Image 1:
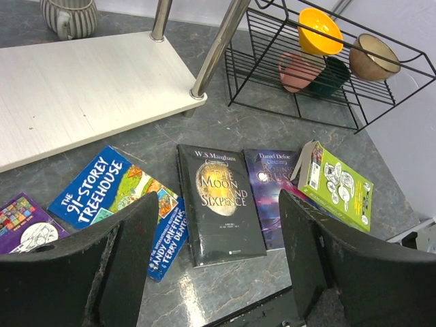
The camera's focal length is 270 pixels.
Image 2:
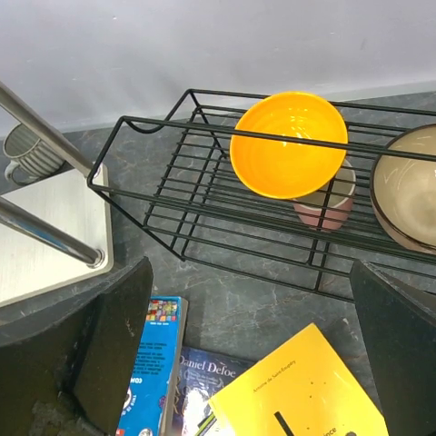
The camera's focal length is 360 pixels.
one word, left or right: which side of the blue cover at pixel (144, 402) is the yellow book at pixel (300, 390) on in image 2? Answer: right
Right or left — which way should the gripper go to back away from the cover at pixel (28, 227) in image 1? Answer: right
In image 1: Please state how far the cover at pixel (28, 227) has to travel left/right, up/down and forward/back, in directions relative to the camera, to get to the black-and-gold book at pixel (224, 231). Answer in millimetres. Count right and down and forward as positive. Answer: +269, +30, +100
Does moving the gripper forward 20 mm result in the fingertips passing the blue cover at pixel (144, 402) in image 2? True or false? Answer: False.
